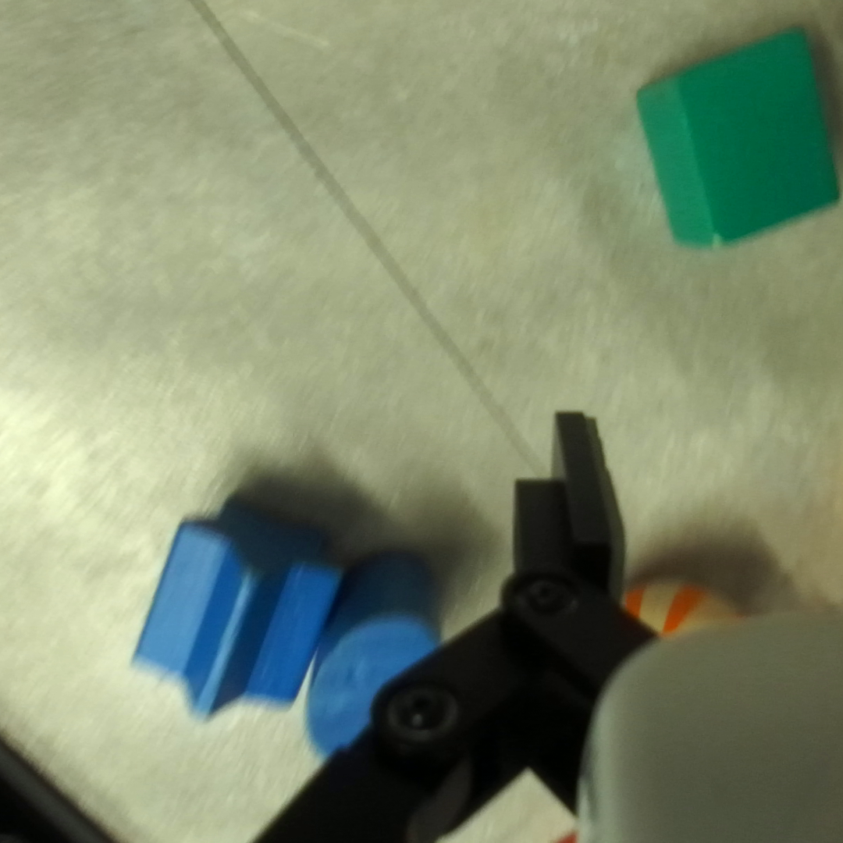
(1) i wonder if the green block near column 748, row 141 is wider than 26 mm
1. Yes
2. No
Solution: 1
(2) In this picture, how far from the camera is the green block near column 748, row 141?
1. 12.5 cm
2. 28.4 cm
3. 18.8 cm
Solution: 3
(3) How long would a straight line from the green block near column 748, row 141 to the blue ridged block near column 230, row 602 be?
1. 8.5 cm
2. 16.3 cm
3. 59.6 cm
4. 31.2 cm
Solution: 2
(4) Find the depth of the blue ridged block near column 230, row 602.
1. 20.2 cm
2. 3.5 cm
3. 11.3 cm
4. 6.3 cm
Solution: 1
